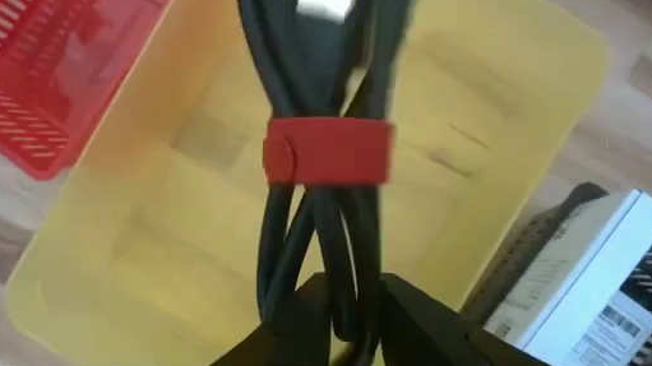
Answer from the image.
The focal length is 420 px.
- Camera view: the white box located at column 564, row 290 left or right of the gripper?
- right
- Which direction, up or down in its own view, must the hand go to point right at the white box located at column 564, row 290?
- down
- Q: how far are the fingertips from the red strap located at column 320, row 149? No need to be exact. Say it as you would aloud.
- two inches
